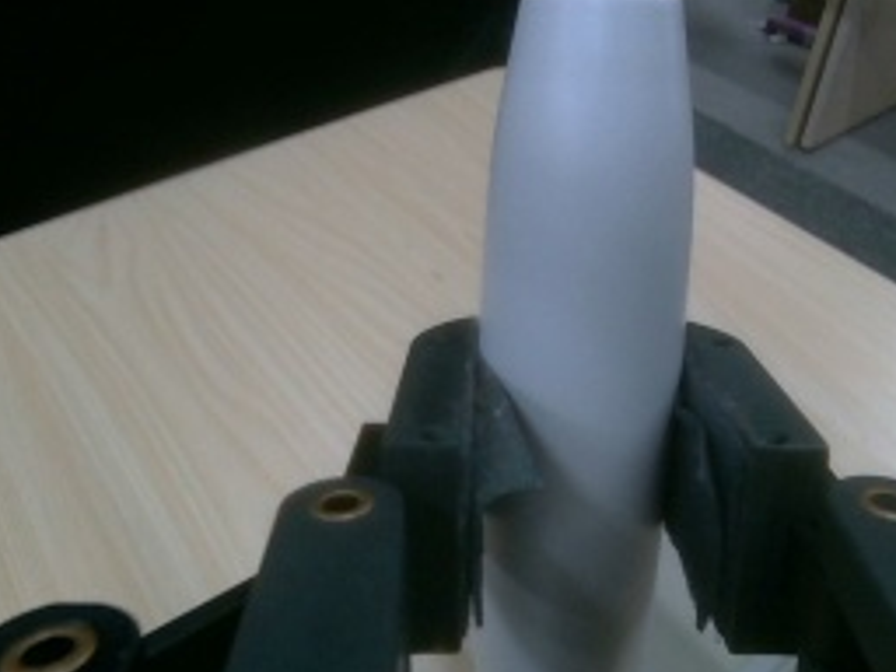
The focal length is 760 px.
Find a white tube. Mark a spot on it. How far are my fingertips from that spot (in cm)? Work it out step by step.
Where the fingertips would meet: at (559, 372), depth: about 11.2 cm
White tube: at (589, 166), depth: about 8.1 cm
Forward = object depth - fingertip depth = 8.1 - 11.2 = -3.1 cm
Right of the fingertips: about 0.1 cm
Down from the fingertips: about -2.4 cm
Total distance = sqrt(forward^2 + right^2 + down^2) = sqrt((-3.1)^2 + 0.1^2 + (-2.4)^2) = 3.9 cm
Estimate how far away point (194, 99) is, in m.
0.709
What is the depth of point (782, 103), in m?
1.928
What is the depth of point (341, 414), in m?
0.359
